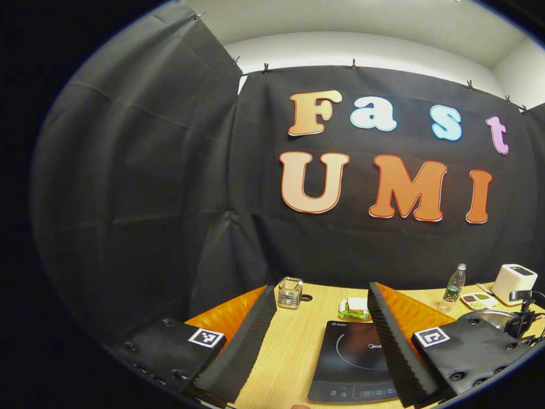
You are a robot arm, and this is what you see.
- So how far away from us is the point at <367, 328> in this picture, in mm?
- 395 millimeters
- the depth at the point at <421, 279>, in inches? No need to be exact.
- 26 inches
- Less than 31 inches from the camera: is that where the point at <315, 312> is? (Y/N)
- Y
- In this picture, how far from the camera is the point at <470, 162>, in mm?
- 584 millimeters
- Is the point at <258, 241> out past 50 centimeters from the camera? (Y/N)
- Y
